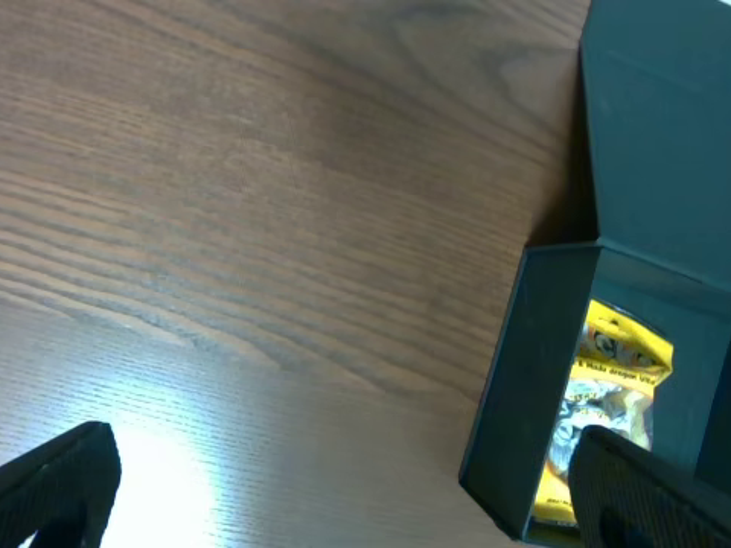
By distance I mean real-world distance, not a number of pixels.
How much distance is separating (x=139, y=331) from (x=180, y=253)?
2.26 inches

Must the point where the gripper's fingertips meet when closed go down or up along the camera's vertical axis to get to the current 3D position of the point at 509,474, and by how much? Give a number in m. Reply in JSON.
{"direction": "down", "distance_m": 0.092}

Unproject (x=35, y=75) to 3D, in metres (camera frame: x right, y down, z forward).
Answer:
(-0.209, -0.126, 0.300)

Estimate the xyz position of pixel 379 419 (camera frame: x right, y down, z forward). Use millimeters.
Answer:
(10, 104, 354)

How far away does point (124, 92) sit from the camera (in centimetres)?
31.2

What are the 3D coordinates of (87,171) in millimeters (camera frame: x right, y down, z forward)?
(-179, -66, 307)

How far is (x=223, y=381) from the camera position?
1.078 feet

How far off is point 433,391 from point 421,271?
8.8 centimetres

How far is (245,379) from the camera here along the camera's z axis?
33.2cm

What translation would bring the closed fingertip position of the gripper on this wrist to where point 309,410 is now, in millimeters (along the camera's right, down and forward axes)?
(-33, 61, 247)

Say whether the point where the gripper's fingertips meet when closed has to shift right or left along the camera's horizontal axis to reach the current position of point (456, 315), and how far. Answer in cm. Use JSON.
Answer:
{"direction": "right", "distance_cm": 7.1}

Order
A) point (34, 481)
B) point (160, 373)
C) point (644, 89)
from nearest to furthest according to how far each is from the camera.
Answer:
point (34, 481), point (160, 373), point (644, 89)

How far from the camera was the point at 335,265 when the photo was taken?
0.345 m

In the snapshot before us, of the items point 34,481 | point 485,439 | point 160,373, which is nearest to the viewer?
point 34,481

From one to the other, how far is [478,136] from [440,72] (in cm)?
5.4

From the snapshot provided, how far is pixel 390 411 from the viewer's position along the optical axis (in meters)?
0.355

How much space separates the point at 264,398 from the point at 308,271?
0.092 metres

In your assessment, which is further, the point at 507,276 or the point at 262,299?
the point at 507,276

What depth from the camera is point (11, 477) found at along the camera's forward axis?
0.218 ft

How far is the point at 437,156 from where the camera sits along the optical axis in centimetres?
36.1

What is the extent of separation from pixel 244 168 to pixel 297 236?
0.191 ft

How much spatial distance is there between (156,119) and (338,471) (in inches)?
10.62

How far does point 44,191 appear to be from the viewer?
302 millimetres

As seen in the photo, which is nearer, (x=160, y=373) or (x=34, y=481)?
(x=34, y=481)

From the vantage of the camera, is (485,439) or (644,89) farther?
(644,89)

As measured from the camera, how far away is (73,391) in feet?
1.009

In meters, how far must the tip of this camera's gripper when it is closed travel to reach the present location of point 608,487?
0.048
